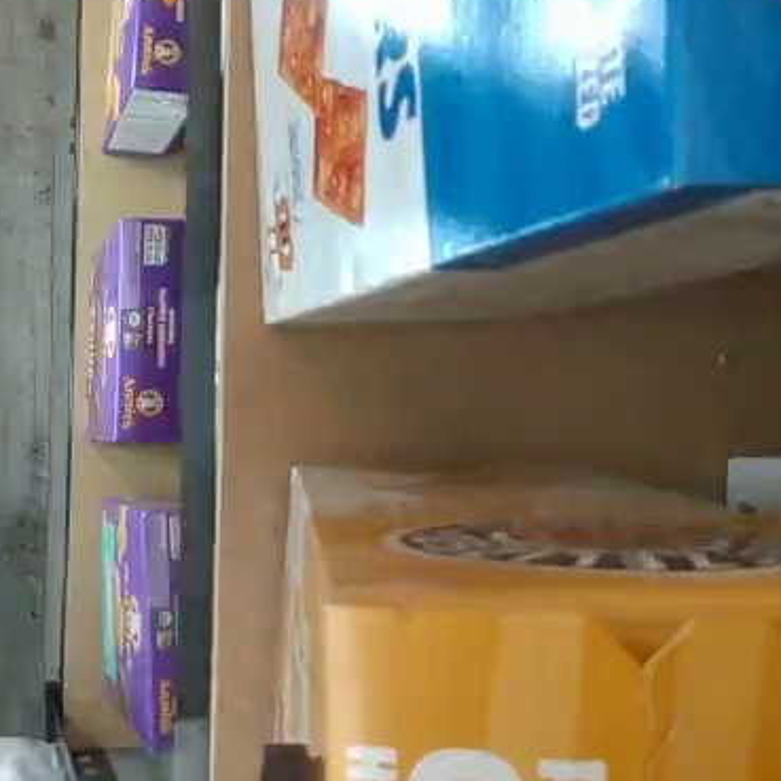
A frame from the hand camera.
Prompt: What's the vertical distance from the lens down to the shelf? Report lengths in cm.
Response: roughly 32.9 cm

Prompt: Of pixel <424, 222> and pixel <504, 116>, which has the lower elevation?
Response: pixel <424, 222>

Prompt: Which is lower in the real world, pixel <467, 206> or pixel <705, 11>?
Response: pixel <467, 206>

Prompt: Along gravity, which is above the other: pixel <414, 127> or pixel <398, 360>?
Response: pixel <414, 127>

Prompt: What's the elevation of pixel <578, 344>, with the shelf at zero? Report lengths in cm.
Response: roughly 0.0 cm

